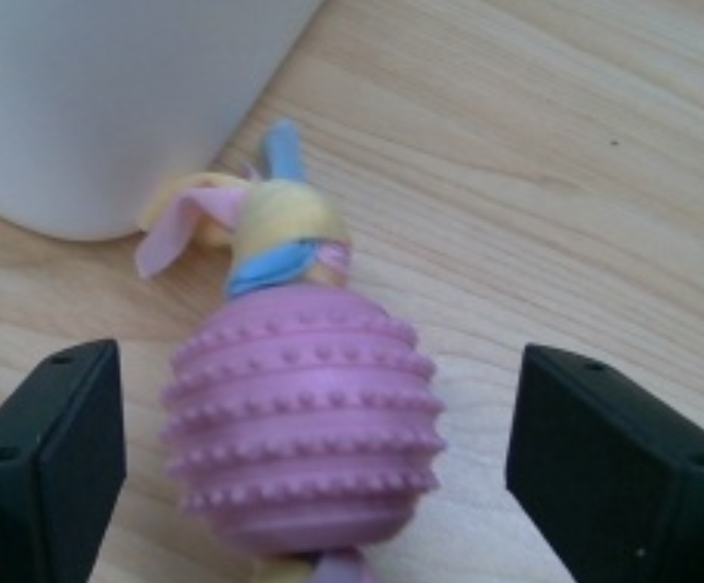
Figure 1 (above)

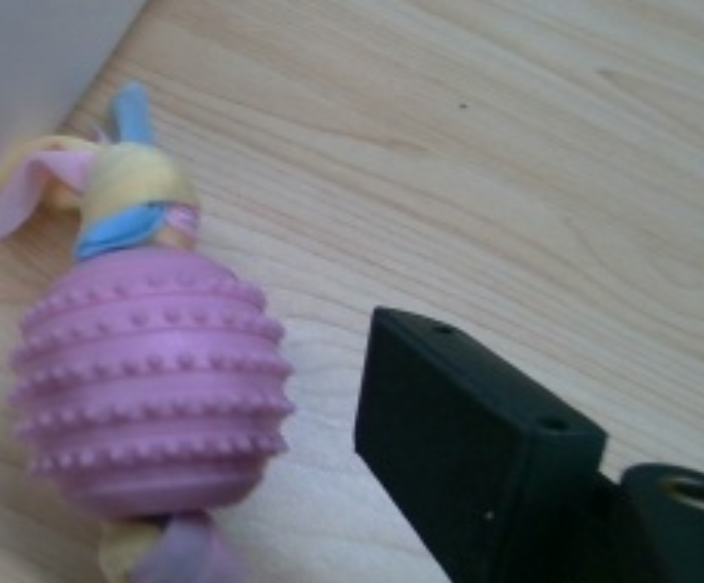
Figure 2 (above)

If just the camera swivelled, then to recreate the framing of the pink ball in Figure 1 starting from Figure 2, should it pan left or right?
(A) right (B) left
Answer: B
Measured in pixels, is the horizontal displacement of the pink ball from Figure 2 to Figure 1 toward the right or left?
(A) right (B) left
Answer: A
